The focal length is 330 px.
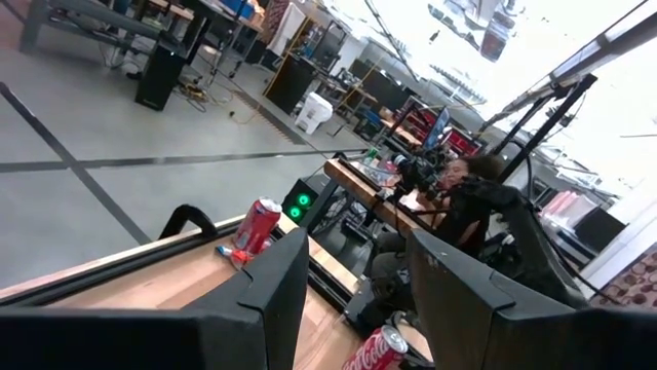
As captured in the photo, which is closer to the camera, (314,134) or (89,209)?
(89,209)

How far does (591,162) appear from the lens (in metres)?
4.303

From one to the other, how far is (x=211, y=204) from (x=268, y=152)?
162.6 cm

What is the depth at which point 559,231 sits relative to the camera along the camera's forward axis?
3.492 meters

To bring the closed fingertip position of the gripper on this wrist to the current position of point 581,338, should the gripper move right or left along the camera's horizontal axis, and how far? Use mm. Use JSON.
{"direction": "right", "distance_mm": 22}

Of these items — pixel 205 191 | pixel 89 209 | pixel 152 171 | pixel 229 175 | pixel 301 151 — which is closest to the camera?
pixel 89 209

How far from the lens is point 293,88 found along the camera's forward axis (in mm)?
5539

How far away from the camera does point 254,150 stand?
3.742 metres

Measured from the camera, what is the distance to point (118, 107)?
2.761 meters

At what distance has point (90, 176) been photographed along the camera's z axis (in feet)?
6.310

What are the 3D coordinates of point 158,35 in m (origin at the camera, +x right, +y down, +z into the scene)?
(-1.647, -1.457, 3.158)

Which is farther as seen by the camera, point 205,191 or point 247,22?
point 247,22

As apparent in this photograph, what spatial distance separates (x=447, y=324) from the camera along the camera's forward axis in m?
0.077

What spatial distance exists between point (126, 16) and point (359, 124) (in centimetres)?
368.3

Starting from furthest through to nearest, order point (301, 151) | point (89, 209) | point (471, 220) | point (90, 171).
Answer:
point (301, 151), point (90, 171), point (89, 209), point (471, 220)

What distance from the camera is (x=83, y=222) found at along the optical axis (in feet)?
5.359

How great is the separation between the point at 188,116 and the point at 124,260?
3242 mm

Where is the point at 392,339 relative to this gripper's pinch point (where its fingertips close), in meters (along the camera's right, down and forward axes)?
(0.097, 0.243, 0.462)

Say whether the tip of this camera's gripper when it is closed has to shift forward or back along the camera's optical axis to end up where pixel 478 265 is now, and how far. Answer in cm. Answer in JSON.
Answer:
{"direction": "back", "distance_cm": 3.2}

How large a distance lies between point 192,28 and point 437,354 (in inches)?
171.49

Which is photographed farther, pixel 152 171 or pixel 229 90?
pixel 229 90

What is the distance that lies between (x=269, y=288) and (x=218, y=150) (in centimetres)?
334.2

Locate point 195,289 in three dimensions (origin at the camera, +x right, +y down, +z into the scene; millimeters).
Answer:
(-234, 176, 575)

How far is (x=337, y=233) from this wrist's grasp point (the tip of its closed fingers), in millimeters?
2874

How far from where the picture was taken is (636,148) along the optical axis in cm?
404.1

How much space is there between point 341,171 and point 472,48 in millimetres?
4190

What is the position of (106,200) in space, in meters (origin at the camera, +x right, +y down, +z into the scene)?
(-1.246, 0.073, 1.833)
